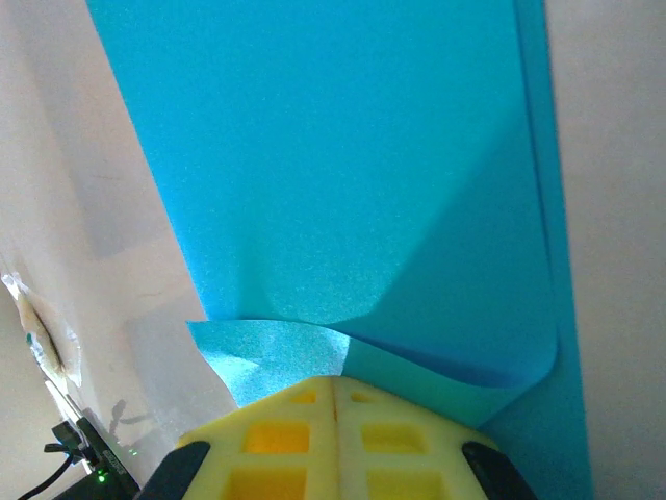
Input: What is the direct line distance between the surface at column 59, row 409 and the surface at column 347, row 23, in inches?
Output: 28.8
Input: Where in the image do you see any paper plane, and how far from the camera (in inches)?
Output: No paper plane in view
Input: which one closer to camera, the surface at column 146, row 126 or the surface at column 526, row 457?
Output: surface at column 526, row 457
